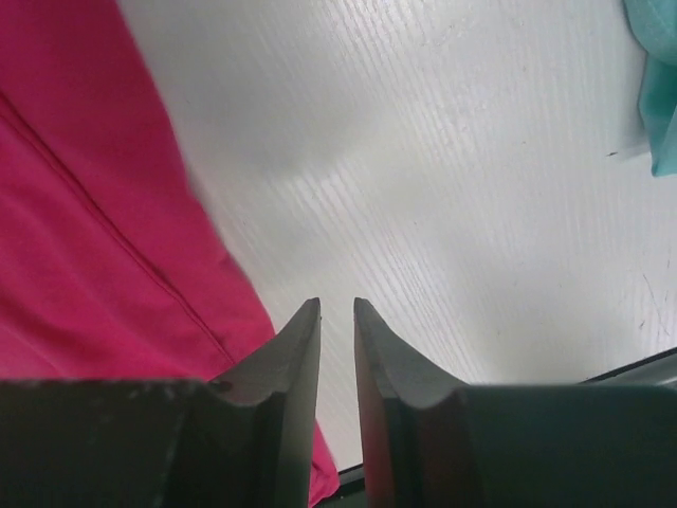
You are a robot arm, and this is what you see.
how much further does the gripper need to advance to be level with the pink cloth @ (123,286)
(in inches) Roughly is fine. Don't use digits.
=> one inch
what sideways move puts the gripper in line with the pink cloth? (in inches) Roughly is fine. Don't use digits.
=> left by four inches
